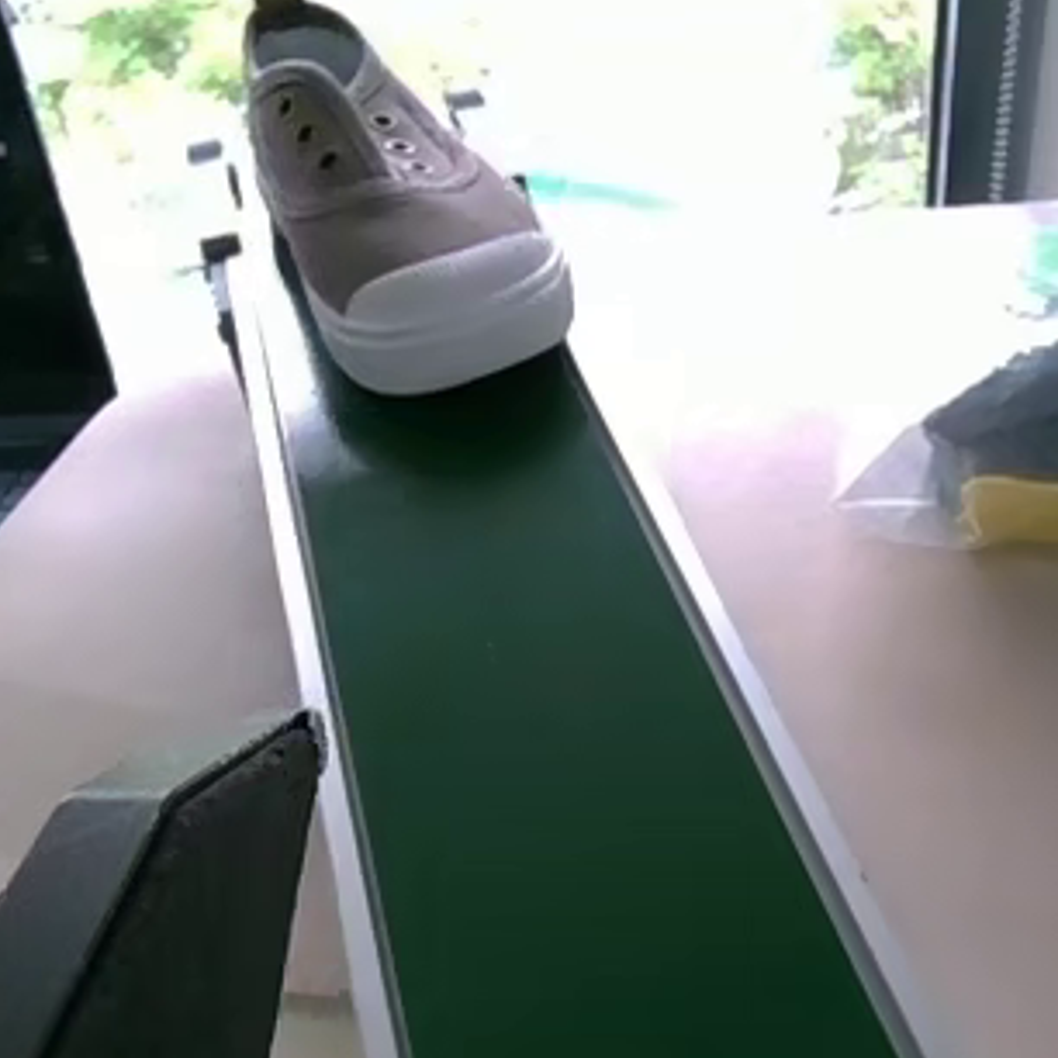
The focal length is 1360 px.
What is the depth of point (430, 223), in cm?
34.5
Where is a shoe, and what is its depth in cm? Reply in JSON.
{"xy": [437, 281], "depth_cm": 32.2}
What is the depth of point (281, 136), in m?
0.361
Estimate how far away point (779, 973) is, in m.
0.188
